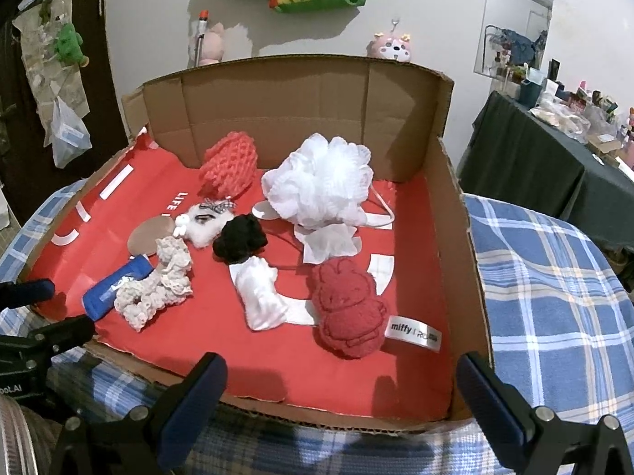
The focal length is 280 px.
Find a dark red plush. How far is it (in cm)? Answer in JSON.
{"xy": [349, 309], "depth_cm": 16.0}
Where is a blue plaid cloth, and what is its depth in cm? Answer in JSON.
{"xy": [559, 305], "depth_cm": 19.8}
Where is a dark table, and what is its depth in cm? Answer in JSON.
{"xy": [568, 177], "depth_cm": 46.0}
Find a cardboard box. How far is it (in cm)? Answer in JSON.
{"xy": [458, 232], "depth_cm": 15.8}
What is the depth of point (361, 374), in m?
0.16
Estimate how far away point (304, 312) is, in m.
0.19
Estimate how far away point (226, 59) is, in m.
0.83
